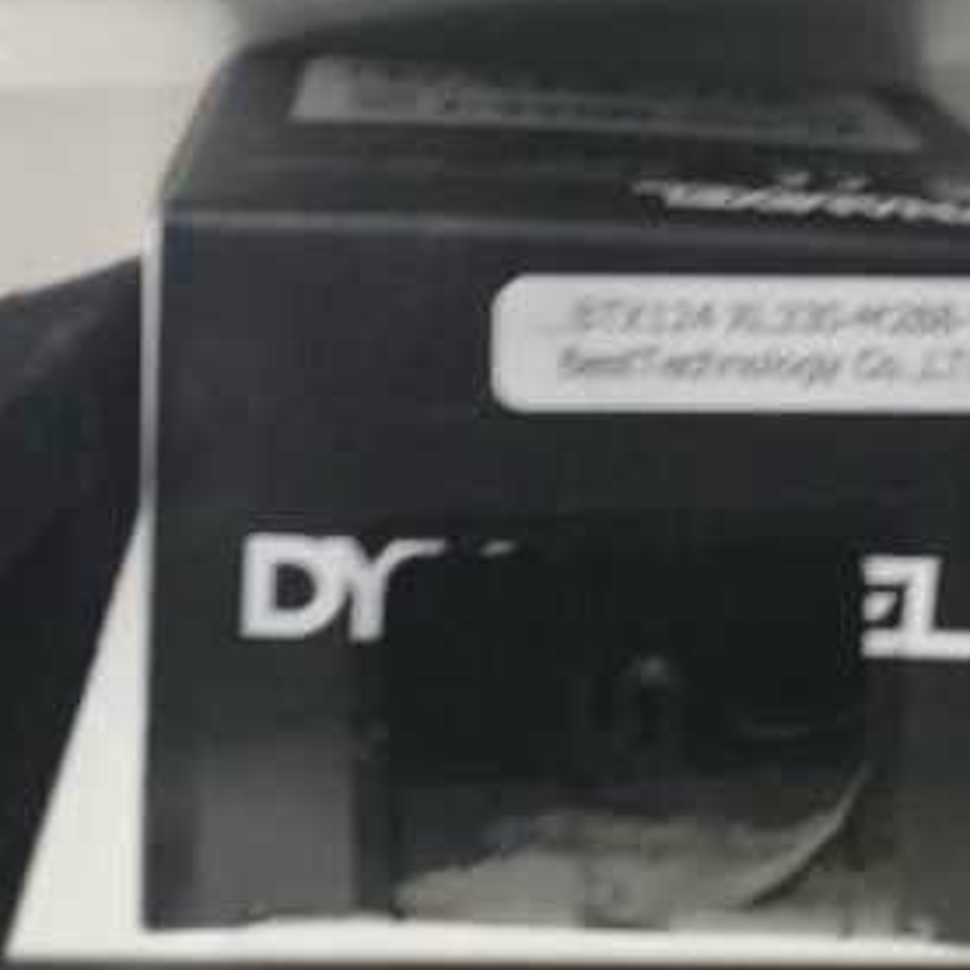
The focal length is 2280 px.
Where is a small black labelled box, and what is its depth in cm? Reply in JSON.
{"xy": [628, 435], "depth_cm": 13.6}
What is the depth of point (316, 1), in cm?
17.3
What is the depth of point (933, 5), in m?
0.180
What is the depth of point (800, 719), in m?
0.141
